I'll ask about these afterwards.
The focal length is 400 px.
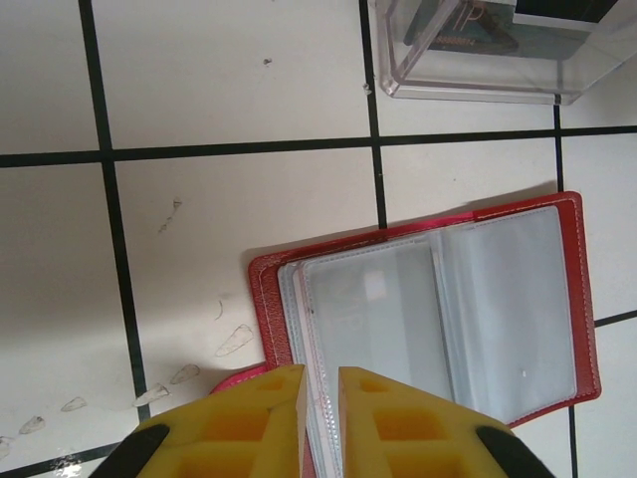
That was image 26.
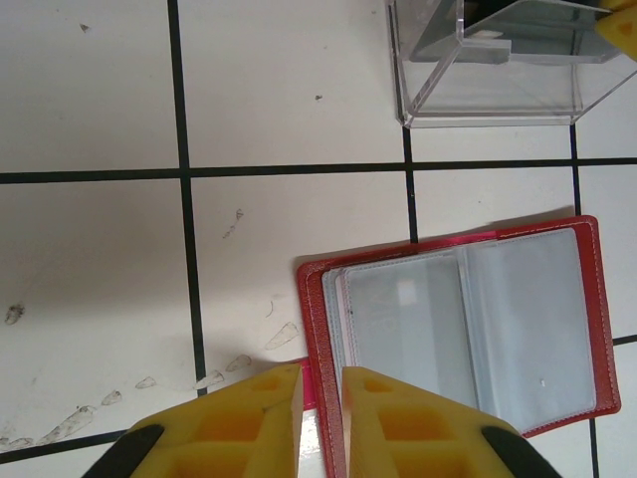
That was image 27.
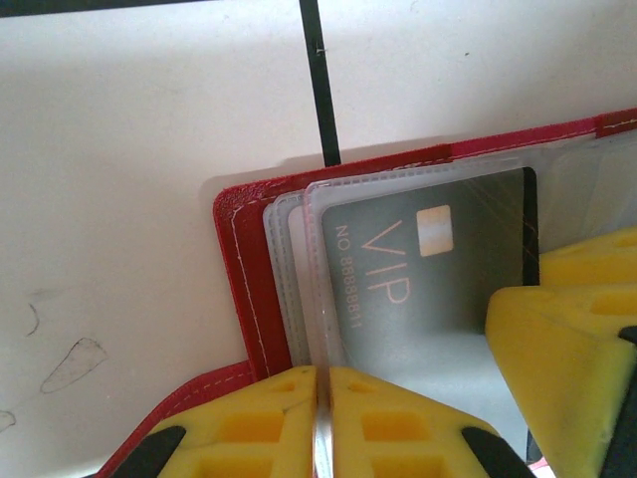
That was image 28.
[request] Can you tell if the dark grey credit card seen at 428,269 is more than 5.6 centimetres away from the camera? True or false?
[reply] true
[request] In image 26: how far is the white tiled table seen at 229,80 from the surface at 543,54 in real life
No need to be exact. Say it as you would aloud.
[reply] fourteen centimetres
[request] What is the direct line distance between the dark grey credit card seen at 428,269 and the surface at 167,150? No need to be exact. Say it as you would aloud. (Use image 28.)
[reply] six centimetres
